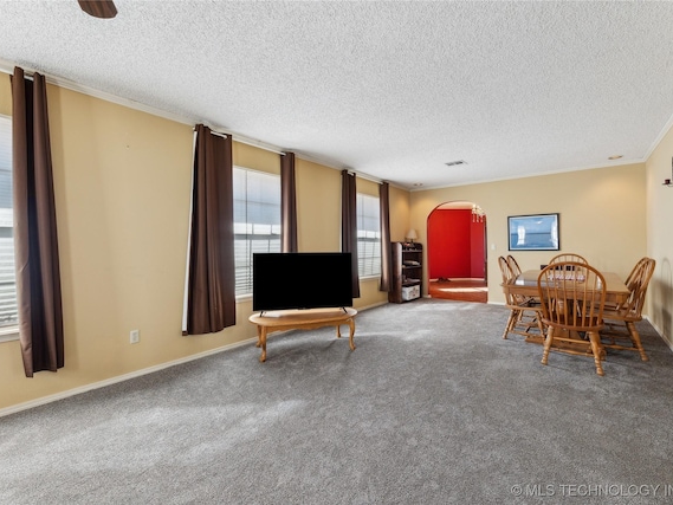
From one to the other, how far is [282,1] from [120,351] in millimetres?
3055

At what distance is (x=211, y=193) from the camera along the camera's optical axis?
3.56 m

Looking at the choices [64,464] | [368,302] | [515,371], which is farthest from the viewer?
[368,302]

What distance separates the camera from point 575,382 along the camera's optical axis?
263 cm

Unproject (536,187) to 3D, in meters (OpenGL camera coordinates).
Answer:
(3.69, 1.19, -5.92)

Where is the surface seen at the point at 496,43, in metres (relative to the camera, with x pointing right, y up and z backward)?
(1.06, 1.38, -2.13)

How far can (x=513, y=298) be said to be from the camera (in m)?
3.86

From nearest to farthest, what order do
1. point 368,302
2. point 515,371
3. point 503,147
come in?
point 515,371 < point 503,147 < point 368,302

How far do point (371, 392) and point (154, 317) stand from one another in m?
2.21

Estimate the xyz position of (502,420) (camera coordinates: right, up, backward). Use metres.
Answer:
(1.09, -1.11, -2.13)

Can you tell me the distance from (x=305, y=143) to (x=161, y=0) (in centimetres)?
254

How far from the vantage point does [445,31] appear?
203 cm

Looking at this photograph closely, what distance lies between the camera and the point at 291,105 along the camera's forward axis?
3.17 metres

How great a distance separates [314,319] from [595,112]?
11.8ft

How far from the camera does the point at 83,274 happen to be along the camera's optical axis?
2828mm

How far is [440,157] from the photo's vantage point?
16.1ft

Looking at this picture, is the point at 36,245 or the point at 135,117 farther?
the point at 135,117

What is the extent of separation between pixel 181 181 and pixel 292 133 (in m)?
1.35

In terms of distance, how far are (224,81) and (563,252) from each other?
5845 mm

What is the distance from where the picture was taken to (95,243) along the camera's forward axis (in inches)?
114

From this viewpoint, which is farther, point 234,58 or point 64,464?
point 234,58

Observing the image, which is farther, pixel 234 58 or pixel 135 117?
pixel 135 117

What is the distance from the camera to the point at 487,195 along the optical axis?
647cm
